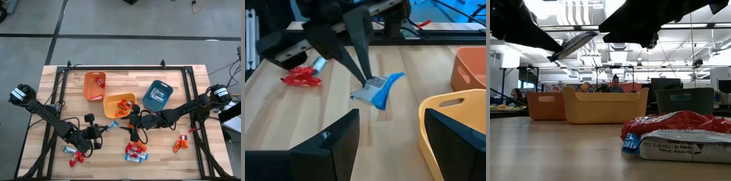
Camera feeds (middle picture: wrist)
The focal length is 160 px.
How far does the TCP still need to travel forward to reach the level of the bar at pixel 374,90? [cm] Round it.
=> 3 cm.
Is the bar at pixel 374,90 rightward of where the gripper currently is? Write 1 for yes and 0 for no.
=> 0
